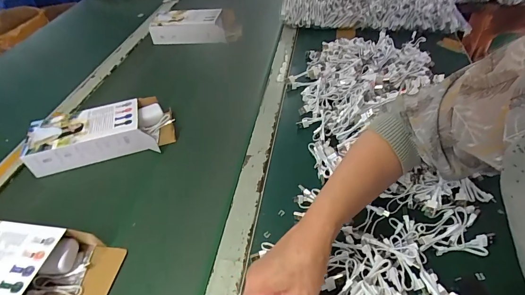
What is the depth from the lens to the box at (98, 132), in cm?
58.7
